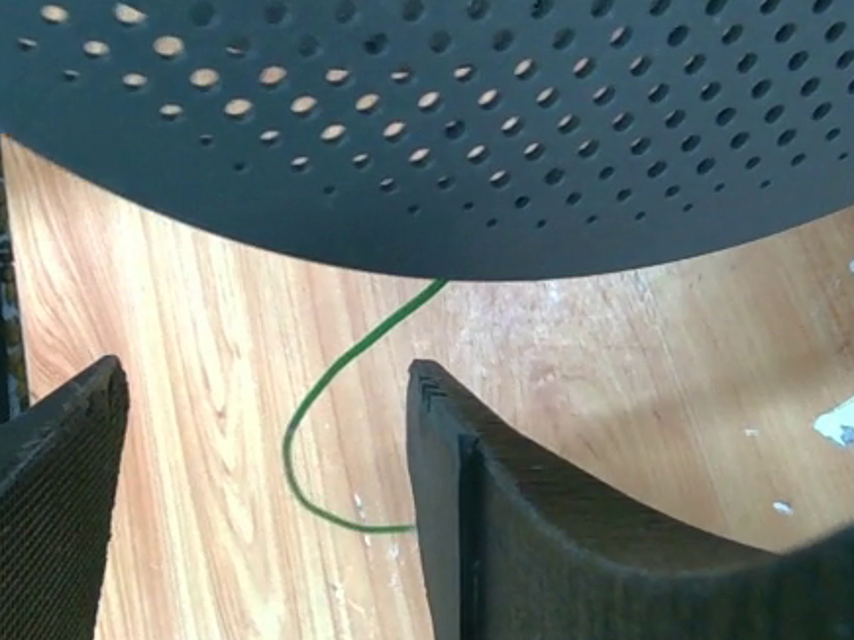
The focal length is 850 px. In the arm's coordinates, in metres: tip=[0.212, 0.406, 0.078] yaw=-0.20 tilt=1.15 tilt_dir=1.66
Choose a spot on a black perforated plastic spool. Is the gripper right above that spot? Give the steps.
Black perforated plastic spool: pixel (458, 40)
Going straight down, the gripper lands at: (429, 397)
Error right in the picture: about 0.059 m
Error up in the picture: about 0.027 m
Picture right, in the arm's axes = (cos(yaw), sin(yaw)) = (cos(-0.20), sin(-0.20)) = (0.980, -0.199)
Picture up, in the arm's axes = (-sin(yaw), cos(yaw)) = (0.199, 0.980)
Move = error right * picture right + error up * picture up = 0.059 * (0.980, -0.199) + 0.027 * (0.199, 0.980) = (0.063, 0.015) m
New position = tip + move = (0.212, 0.406) + (0.063, 0.015) = (0.275, 0.421) m
Distance to move = sqrt(0.063^2 + 0.015^2) = 0.065 m
Lined up (within 0.02 m)? 0.065 >= 0.02, so no
